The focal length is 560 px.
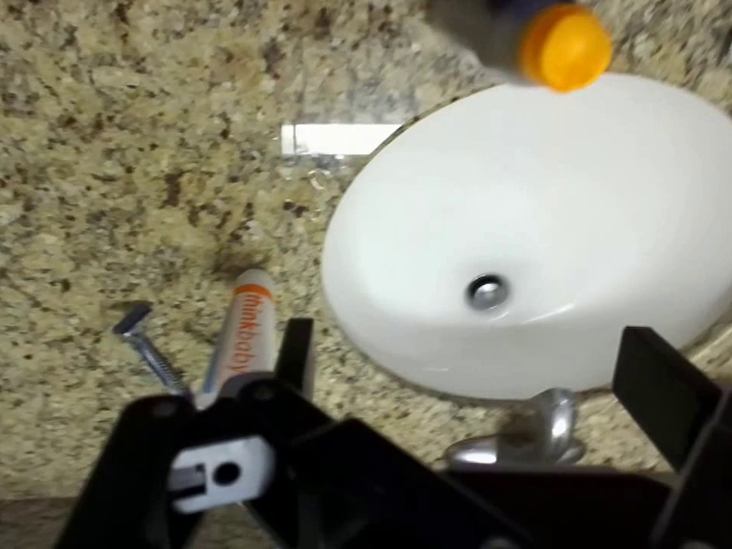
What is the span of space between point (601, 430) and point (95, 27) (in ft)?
2.033

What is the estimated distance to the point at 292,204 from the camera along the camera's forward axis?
0.466 m

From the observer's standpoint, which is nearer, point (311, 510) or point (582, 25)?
point (311, 510)

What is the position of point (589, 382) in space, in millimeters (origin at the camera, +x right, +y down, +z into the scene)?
(238, 115, 594)

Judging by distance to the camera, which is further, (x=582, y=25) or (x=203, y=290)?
(x=203, y=290)

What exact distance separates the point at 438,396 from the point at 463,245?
0.580 ft

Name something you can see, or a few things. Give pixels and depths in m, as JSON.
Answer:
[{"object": "razor", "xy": [147, 346], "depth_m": 0.520}, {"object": "orange-lettered tube", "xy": [250, 329], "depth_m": 0.419}]

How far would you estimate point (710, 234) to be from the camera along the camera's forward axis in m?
0.513

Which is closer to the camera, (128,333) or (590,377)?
(128,333)

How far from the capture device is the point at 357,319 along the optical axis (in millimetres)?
531

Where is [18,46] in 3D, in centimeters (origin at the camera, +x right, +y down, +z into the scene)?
(-24.2, -15.9, 39.2)

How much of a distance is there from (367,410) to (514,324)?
0.579 feet

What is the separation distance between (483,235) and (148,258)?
0.958 ft

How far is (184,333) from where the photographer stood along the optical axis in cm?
52.1

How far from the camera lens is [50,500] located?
61.8cm

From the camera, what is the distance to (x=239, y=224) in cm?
47.1

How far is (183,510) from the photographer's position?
105 mm

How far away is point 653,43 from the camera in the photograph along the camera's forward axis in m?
0.422
